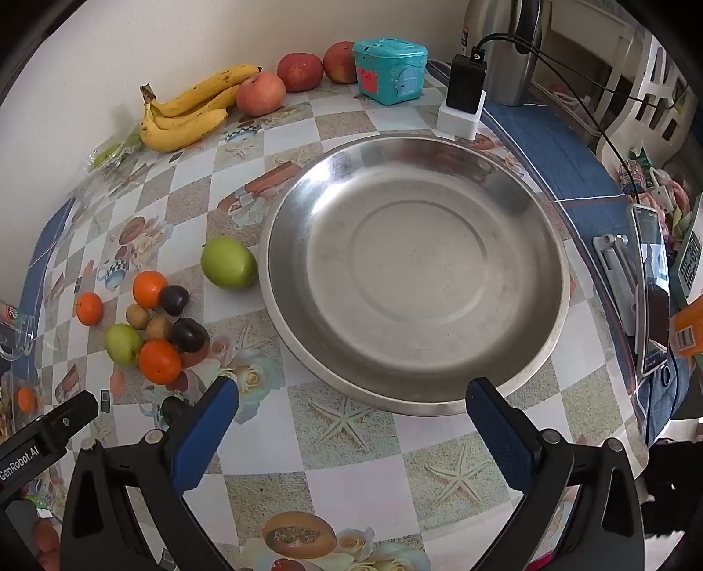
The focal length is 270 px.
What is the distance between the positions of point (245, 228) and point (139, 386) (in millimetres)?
179

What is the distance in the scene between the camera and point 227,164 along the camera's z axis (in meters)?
0.263

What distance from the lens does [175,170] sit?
27.6cm

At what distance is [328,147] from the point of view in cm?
25.4

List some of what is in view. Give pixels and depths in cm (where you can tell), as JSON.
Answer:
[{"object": "charger", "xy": [464, 95], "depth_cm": 21.0}, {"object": "teal box", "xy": [389, 70]}, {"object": "empty steel plate", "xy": [418, 272], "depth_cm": 19.8}, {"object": "green fruit", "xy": [229, 262], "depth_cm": 17.8}, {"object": "stand", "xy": [619, 284]}]

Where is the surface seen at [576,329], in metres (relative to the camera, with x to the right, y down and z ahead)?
(0.189, 0.023, 0.166)

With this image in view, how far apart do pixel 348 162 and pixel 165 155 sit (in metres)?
0.324

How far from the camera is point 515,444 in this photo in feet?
0.209

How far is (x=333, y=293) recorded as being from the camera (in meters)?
0.195

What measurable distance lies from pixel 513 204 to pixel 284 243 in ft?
0.642

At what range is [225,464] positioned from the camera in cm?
15.7

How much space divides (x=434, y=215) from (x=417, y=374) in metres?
0.133

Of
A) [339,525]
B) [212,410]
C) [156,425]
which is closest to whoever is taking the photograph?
[212,410]

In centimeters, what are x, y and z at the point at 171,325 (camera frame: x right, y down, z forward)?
(-15.1, 1.9, 19.1)

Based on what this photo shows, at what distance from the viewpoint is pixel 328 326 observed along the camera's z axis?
0.184 m

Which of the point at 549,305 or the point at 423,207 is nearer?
the point at 549,305

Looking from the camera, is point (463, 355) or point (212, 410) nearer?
point (212, 410)

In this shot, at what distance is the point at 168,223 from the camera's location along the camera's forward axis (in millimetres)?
245
